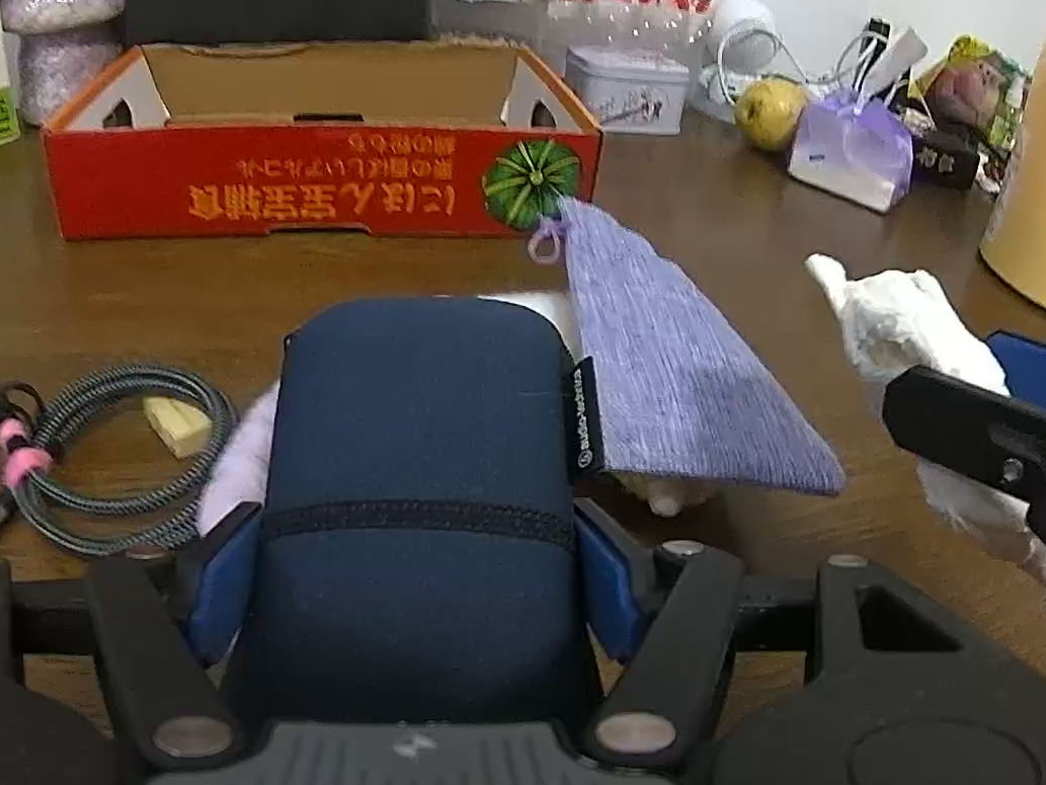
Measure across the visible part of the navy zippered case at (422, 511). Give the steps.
Actual size ~ 5.8 cm
Edges: (261, 513), (573, 510)
Size in pixels = sqrt((573 - 261)**2 + (513 - 510)**2) = 312 px
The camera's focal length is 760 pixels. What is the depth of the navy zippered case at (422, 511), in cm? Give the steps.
Distance = focal length * actual size / size in pixels = 760 * 5.8 / 312 = 14.1 cm
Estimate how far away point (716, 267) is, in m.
0.436
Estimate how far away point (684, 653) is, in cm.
7.3
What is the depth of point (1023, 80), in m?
0.658
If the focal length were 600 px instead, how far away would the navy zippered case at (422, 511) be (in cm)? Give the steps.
Distance = focal length * actual size / size in pixels = 600 * 5.8 / 312 = 11.2 cm
